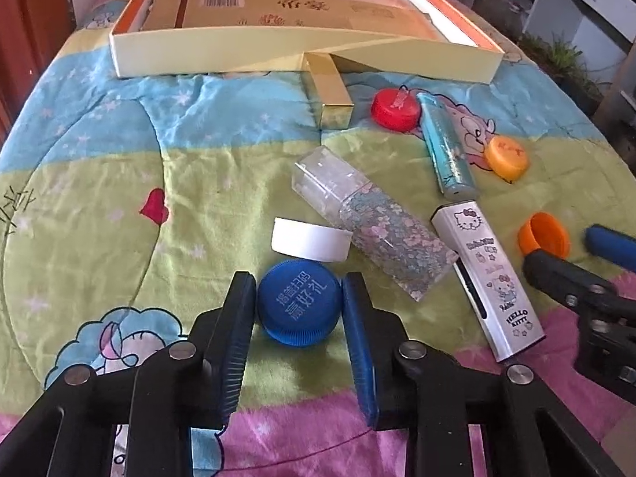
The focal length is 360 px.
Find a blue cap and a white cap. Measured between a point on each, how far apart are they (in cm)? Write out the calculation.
Blue cap: at (299, 300), depth ≈ 11.4 cm
White cap: at (293, 238), depth ≈ 12.9 cm
Gap in the image plane ≈ 1.9 cm
Depth gap = 12.9 - 11.4 = 1.5 cm
Distance = sqrt(gap in the image plane^2 + depth gap^2) = sqrt(1.9^2 + 1.5^2) = 2.4 cm
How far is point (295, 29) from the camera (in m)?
0.212
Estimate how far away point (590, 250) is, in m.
0.164
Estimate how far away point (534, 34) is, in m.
1.209
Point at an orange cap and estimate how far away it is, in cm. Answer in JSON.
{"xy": [543, 233], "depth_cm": 16.4}
